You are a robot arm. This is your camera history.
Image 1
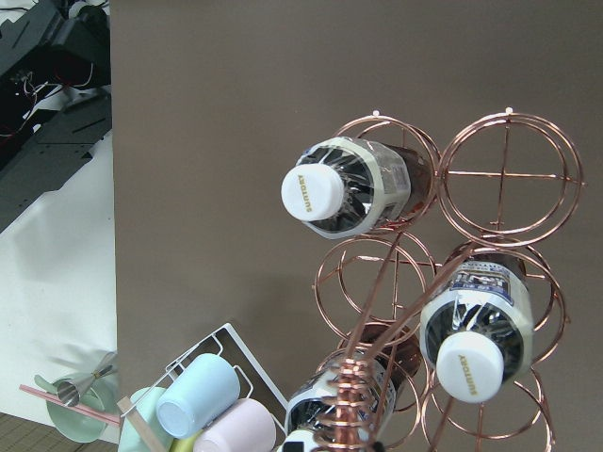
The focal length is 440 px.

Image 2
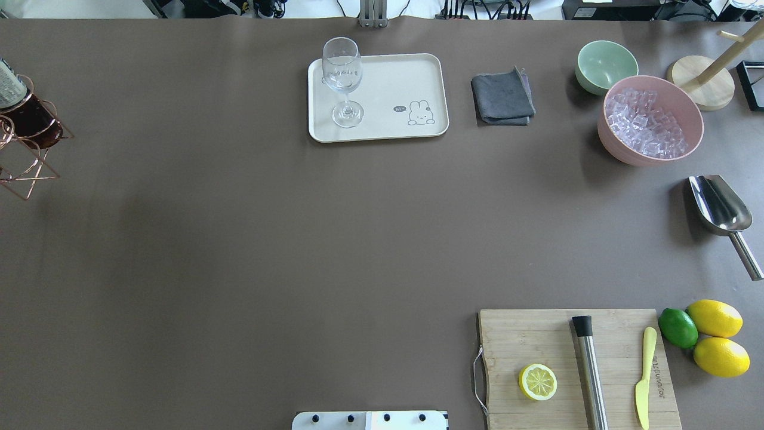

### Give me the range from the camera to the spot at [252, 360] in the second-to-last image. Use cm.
Approximately 62.8 cm

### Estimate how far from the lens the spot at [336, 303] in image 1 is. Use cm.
Approximately 58.9 cm

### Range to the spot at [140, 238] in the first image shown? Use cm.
Approximately 63.2 cm

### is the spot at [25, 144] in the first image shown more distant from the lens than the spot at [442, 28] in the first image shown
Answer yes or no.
Yes

